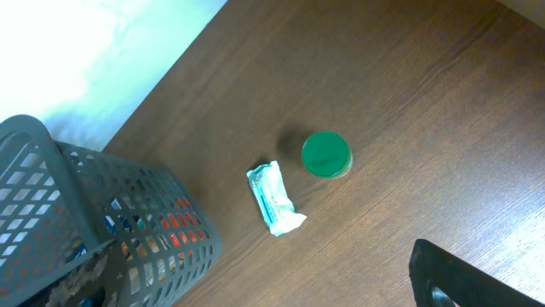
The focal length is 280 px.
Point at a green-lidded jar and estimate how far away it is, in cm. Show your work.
Location: (326, 154)
Edge pixels: (301, 154), (351, 154)
Size in pixels = 351 - 301 = 50 px
True size ≈ 6.9 cm
Distance = focal length · true size / size in pixels = 280 · 6.9 / 50 = 38.6 cm
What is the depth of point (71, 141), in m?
0.586
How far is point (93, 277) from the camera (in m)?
0.077
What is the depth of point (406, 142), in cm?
43.1
